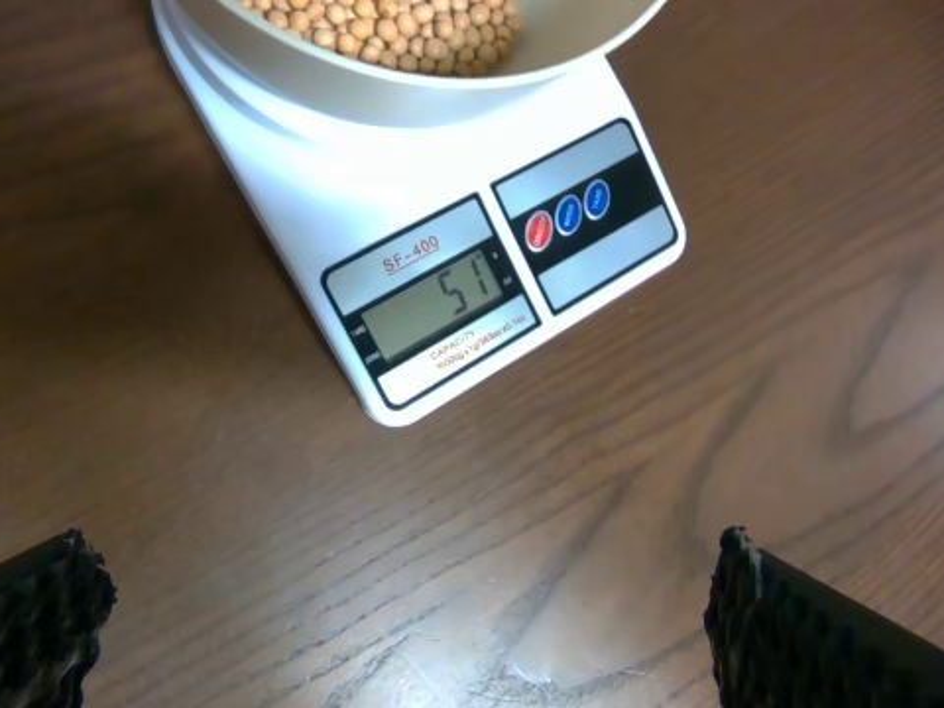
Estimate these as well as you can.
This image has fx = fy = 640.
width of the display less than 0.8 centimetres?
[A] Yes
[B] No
[B]
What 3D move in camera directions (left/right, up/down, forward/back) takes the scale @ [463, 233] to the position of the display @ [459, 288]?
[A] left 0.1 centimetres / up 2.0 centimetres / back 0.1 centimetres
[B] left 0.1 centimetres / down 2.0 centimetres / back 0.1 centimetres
[B]
